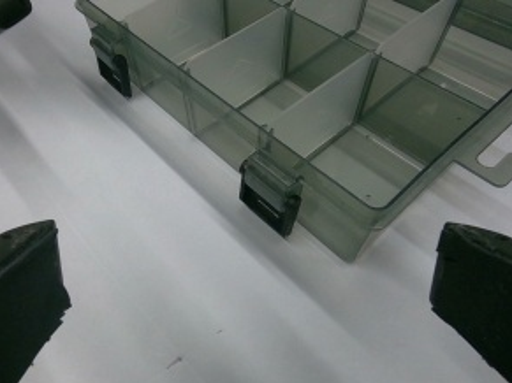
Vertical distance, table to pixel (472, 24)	3 centimetres
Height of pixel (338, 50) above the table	3 centimetres
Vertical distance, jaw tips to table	4 centimetres
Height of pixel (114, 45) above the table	3 centimetres
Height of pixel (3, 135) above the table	0 centimetres
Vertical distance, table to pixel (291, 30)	3 centimetres
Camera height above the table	14 centimetres
